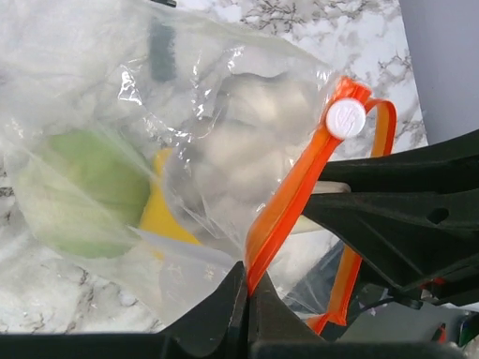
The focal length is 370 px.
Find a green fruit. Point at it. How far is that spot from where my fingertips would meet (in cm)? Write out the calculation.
Where the fingertips would meet: at (249, 275), depth ≈ 14.9 cm
Green fruit: at (82, 189), depth ≈ 31.5 cm
Ahead = object depth - fingertip depth = 31.5 - 14.9 = 16.6 cm
Right of the fingertips ≈ -15.1 cm
Down from the fingertips ≈ -5.3 cm
Total distance = √(ahead² + right² + down²) = √(16.6² + (-15.1)² + (-5.3)²) = 23.1 cm
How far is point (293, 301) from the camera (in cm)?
53.8
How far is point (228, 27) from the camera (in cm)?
39.9
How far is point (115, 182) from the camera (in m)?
0.33
